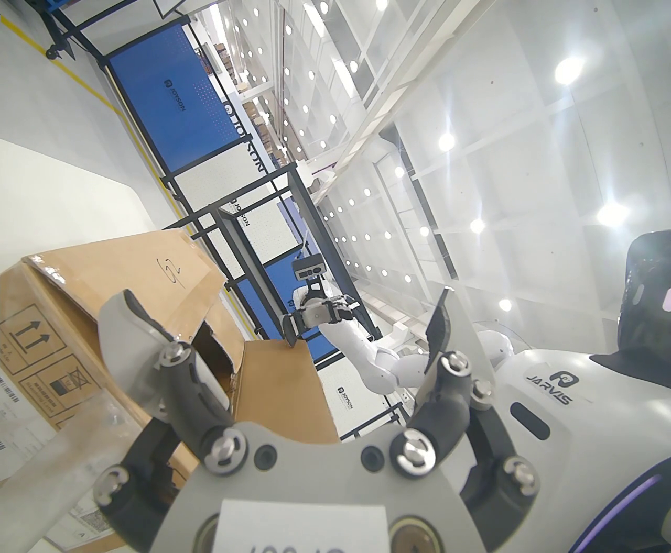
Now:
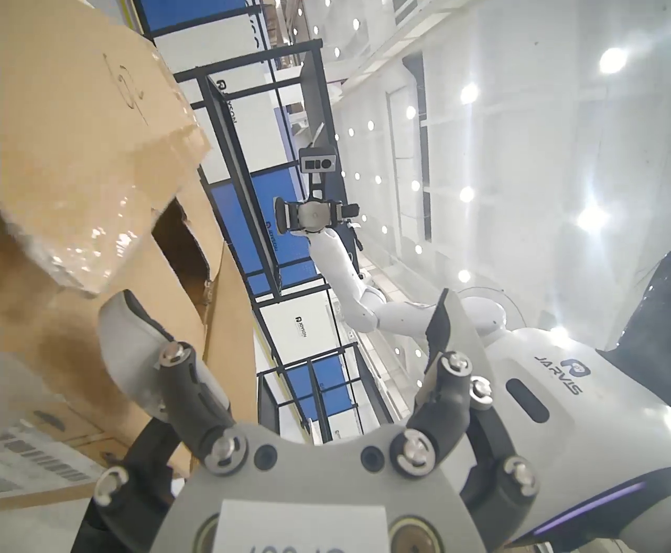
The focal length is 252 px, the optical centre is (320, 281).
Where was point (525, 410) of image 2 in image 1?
[529, 430]
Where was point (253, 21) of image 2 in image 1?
[248, 148]
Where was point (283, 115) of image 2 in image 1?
[286, 207]
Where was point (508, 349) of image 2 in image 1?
[506, 375]
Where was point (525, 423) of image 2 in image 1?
[531, 443]
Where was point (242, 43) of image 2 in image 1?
[243, 164]
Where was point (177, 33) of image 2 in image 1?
[193, 168]
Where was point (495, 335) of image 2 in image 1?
[501, 363]
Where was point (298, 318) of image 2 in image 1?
[339, 389]
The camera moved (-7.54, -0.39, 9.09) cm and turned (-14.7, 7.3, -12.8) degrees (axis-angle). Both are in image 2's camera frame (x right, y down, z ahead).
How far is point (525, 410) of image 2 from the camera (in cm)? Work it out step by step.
Match in image 1: (529, 430)
Lens distortion: too large to triangulate
Estimated depth ≈ 32.6 cm
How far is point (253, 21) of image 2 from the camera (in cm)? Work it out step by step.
Match in image 1: (248, 148)
Lens distortion: too large to triangulate
Estimated depth ≈ 222.4 cm
